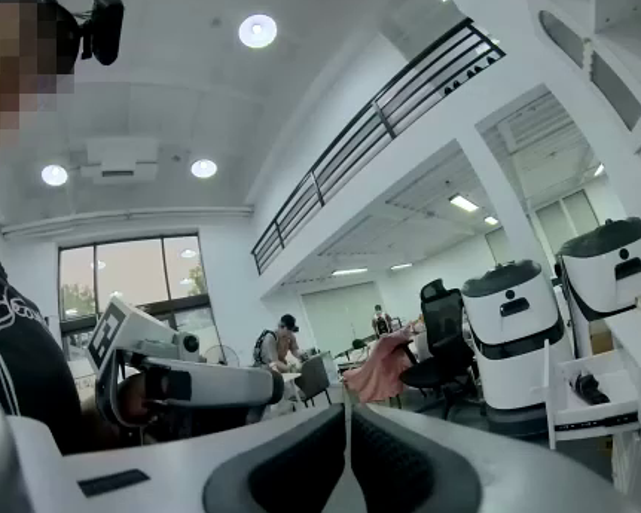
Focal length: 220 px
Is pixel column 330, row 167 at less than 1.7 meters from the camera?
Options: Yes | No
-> No
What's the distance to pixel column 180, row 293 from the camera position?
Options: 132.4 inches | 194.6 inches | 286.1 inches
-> 194.6 inches
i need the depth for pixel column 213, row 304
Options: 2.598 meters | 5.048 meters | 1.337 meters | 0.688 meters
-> 5.048 meters
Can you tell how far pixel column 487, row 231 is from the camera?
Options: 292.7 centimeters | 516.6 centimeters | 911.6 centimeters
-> 516.6 centimeters
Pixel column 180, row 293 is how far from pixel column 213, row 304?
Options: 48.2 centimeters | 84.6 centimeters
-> 84.6 centimeters
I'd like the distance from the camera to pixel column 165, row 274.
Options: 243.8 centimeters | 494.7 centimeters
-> 494.7 centimeters
